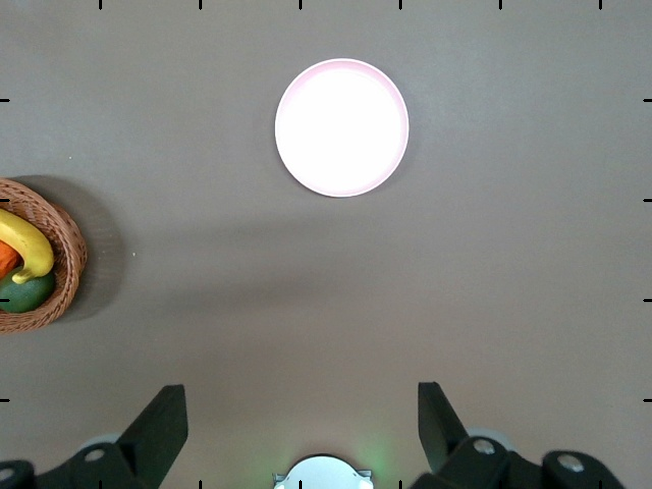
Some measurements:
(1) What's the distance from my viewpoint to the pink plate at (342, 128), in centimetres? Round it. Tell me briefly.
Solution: About 59 centimeters from the camera.
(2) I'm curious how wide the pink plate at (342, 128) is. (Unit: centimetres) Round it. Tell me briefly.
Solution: Somewhere near 20 centimeters.
